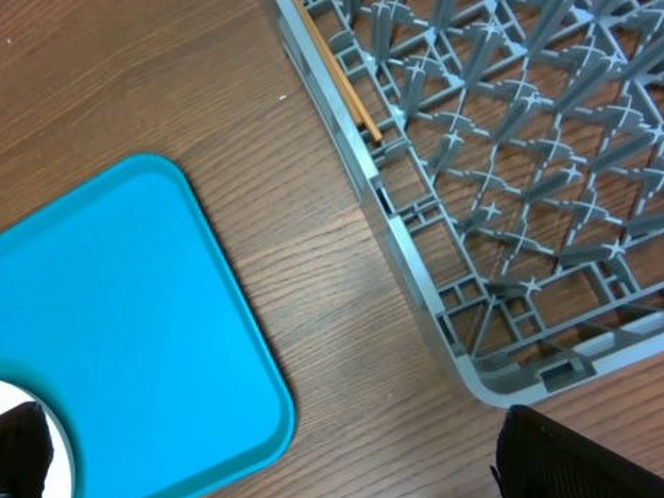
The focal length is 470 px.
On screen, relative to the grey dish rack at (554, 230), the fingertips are lower.
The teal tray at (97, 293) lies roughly 396 millimetres from the fingertips.
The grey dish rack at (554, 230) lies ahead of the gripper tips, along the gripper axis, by 272 millimetres.
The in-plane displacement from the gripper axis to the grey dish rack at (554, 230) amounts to 220 millimetres to the right and 62 millimetres down.
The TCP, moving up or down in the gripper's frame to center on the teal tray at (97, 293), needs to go 149 millimetres down.
